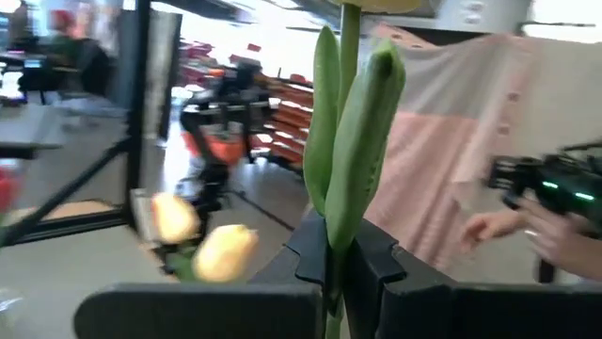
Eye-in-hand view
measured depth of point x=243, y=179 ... 12 feet
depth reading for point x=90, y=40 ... 12 feet
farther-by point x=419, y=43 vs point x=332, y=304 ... 6 feet
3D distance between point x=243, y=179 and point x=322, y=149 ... 12 feet
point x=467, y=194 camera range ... 5 feet
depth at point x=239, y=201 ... 10 feet
